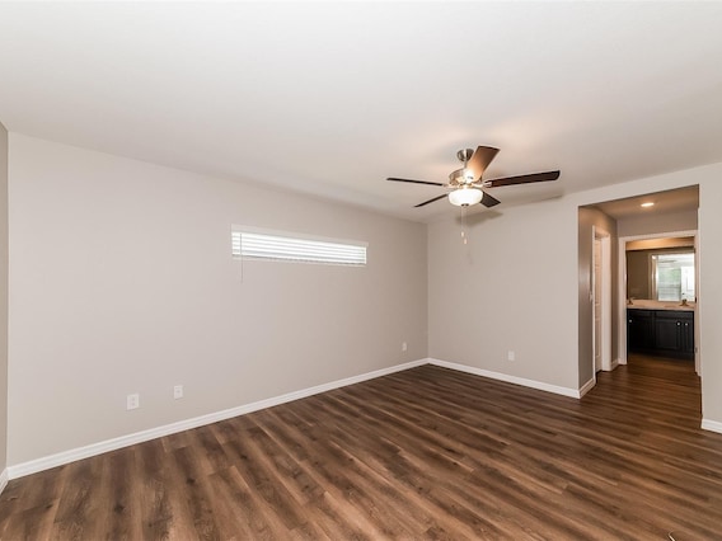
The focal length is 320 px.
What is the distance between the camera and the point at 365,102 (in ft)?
6.47

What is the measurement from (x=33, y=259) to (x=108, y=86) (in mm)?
1555

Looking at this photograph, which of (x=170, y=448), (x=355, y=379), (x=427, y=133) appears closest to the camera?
(x=427, y=133)

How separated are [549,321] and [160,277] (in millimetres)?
4394

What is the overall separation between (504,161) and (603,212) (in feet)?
9.15

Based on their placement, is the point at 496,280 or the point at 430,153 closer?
the point at 430,153

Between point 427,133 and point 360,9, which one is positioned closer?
point 360,9

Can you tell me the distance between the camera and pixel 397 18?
1.34 metres

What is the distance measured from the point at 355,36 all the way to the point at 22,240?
2833 millimetres

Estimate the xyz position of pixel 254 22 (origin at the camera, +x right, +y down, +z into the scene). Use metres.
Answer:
(-0.45, -1.06, 1.40)

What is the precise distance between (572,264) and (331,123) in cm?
331

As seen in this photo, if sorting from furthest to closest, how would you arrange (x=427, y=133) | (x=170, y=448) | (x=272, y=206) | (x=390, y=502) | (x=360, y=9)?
(x=272, y=206)
(x=170, y=448)
(x=427, y=133)
(x=390, y=502)
(x=360, y=9)

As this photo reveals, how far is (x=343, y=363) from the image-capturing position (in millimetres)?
4388

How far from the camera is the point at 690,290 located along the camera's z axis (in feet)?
18.8

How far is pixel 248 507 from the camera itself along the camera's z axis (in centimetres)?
202

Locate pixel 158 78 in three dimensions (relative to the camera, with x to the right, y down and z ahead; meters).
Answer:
(-1.09, -1.05, 1.81)

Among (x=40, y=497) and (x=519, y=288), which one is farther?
(x=519, y=288)

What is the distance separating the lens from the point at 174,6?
133cm

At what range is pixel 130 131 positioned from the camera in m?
2.44

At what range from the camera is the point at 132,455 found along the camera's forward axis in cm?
270

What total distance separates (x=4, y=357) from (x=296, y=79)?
2.76m

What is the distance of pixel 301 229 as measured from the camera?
4011mm

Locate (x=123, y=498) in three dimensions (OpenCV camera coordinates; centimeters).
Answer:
(-151, 147, 216)
